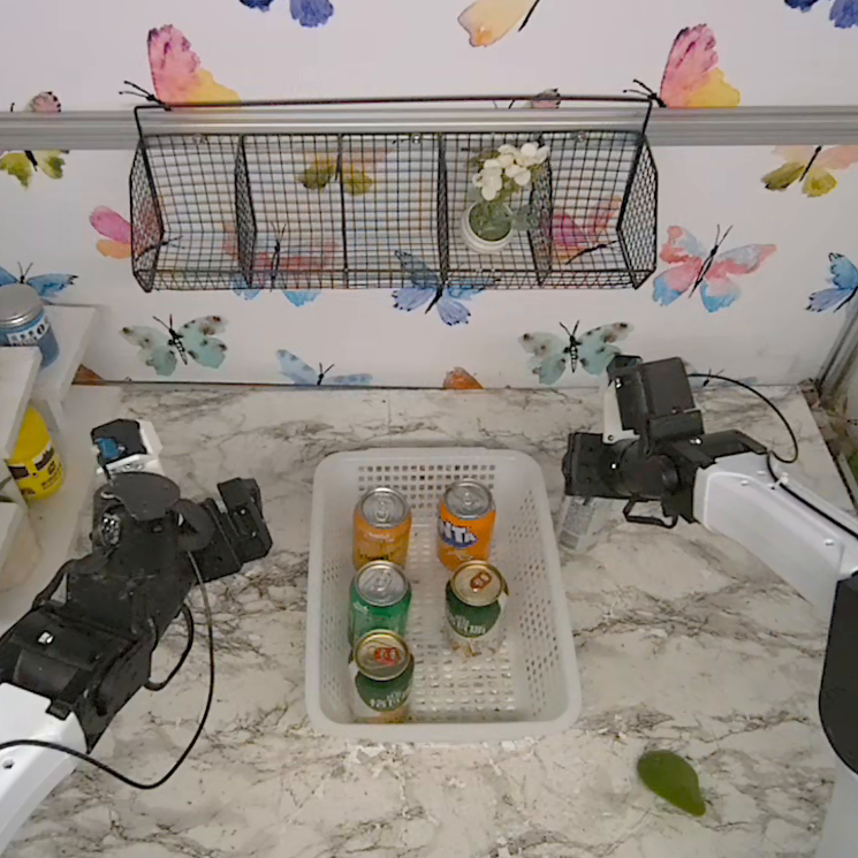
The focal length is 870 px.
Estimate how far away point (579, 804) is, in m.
0.87
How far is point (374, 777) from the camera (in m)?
0.89
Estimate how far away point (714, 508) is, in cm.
67.9
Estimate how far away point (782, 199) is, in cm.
104.3
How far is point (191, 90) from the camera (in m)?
0.95
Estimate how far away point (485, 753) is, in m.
0.90
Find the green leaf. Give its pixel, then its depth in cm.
(666, 769), 87.8 cm
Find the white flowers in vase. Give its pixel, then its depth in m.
(487, 222), 0.974 m
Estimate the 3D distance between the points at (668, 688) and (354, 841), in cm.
37.5
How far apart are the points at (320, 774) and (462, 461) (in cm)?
38.2
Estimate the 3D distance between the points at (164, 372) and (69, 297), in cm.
16.6
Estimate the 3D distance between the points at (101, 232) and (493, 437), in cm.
56.9
